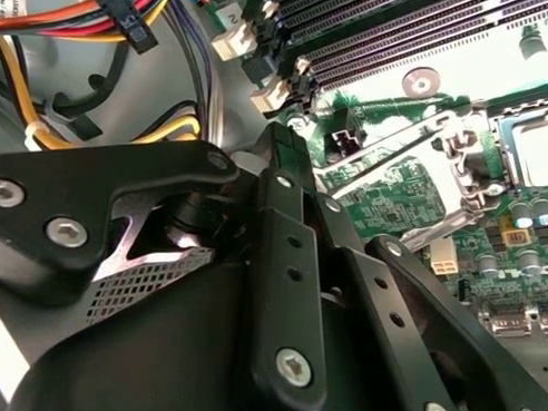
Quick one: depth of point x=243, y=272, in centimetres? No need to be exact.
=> About 9 centimetres from the camera.
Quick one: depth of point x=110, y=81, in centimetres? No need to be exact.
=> About 17 centimetres from the camera.
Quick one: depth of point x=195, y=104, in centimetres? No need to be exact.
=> About 14 centimetres from the camera.
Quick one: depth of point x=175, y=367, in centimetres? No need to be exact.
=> About 6 centimetres from the camera.
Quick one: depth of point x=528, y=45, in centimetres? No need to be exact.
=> About 12 centimetres from the camera.
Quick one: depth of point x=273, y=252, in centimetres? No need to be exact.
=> About 9 centimetres from the camera.
